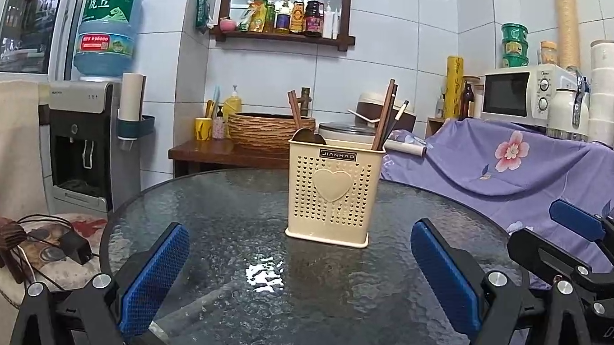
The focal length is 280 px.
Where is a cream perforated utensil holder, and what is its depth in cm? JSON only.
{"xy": [332, 196], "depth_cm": 40.6}
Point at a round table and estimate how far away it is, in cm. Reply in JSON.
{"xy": [220, 273], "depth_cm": 31.3}
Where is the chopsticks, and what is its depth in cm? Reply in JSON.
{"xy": [383, 120], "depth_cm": 44.4}
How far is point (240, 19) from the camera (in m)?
1.344
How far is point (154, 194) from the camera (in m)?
0.537
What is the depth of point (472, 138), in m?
1.065
